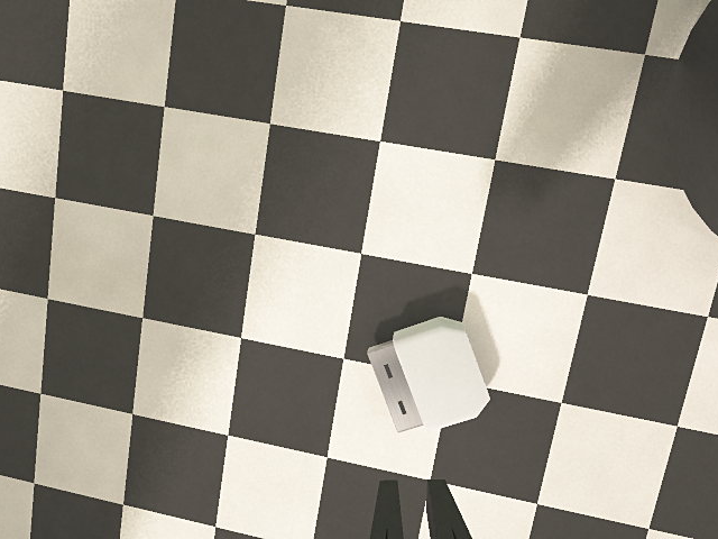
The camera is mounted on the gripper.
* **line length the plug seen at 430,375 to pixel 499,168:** 7 centimetres
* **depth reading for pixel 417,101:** 16 centimetres
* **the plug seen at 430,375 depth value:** 16 centimetres
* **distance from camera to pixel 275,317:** 17 centimetres
